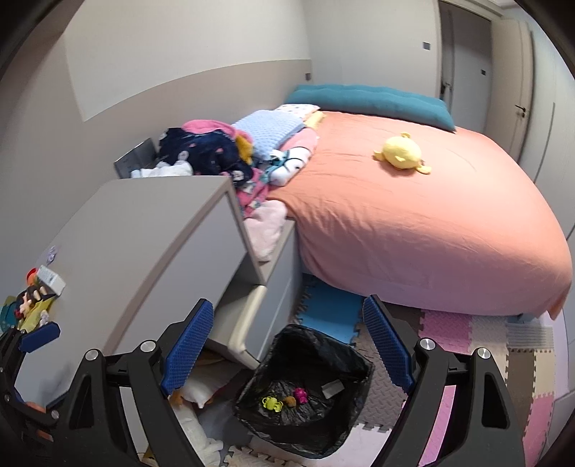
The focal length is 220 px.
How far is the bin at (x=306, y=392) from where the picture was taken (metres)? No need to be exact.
The bin at (x=306, y=392) sits about 0.69 metres away.
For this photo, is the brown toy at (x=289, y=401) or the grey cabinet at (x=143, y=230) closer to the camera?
The grey cabinet is in front.
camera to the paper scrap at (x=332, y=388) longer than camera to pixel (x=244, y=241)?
Yes.
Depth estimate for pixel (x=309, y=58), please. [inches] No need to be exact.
It's about 77 inches away.
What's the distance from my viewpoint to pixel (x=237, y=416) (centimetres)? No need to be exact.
It's about 46 centimetres away.
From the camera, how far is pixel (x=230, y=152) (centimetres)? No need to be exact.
Close to 57 centimetres.
